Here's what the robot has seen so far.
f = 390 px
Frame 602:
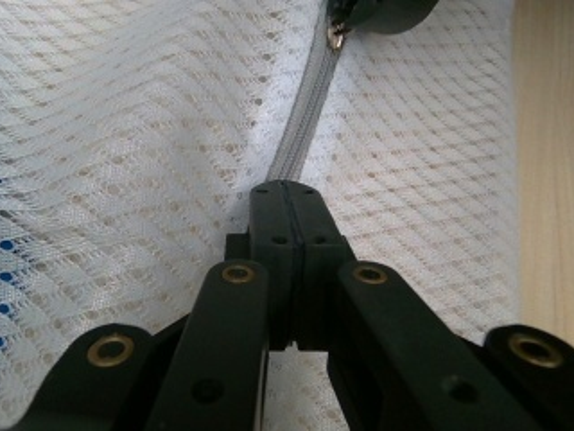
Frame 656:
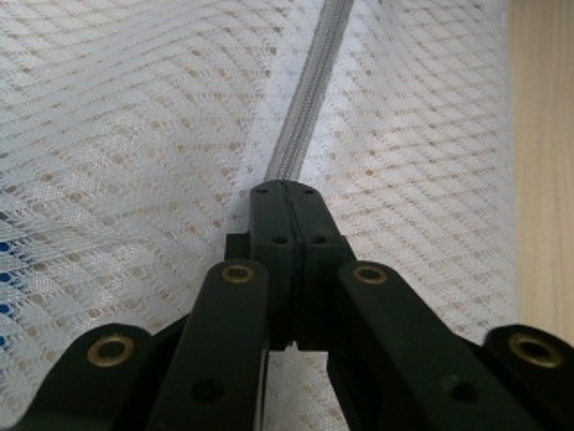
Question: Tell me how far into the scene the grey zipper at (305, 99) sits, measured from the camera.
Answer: Depth: 11.7 cm.

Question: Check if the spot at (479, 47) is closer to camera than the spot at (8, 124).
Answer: No.

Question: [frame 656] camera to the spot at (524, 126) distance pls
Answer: Estimated at 14.7 cm.

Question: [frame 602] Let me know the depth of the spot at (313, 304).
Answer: That's 7.7 cm.

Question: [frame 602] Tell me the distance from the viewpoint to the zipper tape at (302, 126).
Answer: Approximately 11.4 cm.

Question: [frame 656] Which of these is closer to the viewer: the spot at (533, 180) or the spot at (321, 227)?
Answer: Should be the spot at (321, 227).

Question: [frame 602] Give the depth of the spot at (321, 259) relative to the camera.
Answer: Around 7.5 cm.

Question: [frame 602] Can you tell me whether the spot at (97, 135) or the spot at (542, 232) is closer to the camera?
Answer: The spot at (97, 135) is nearer.

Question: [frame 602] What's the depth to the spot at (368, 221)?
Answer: That's 12.1 cm.

